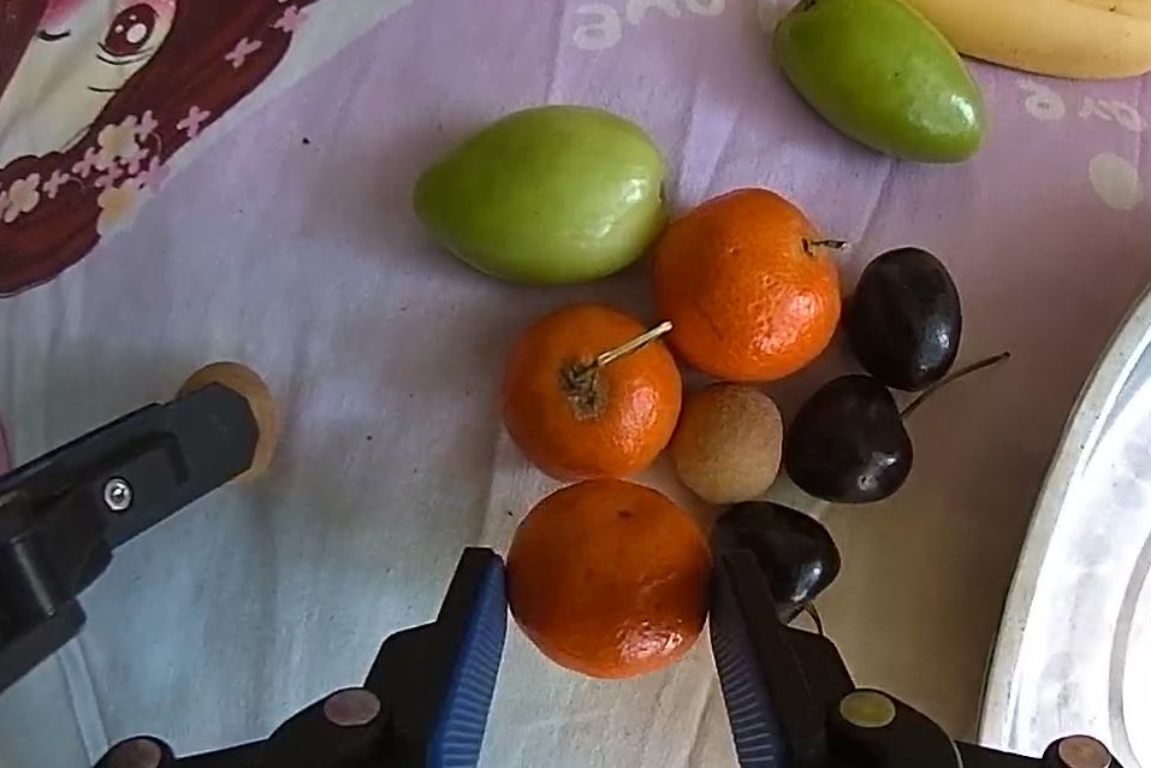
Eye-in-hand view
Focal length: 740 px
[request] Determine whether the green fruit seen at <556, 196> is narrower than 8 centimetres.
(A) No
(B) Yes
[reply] B
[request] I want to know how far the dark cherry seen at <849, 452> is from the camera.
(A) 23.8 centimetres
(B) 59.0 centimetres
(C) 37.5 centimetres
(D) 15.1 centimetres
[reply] D
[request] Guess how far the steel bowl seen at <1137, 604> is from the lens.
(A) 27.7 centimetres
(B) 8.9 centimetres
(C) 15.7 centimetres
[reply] C
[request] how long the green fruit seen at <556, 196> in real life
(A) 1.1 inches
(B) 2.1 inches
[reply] B
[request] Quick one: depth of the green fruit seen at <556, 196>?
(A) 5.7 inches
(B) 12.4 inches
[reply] A
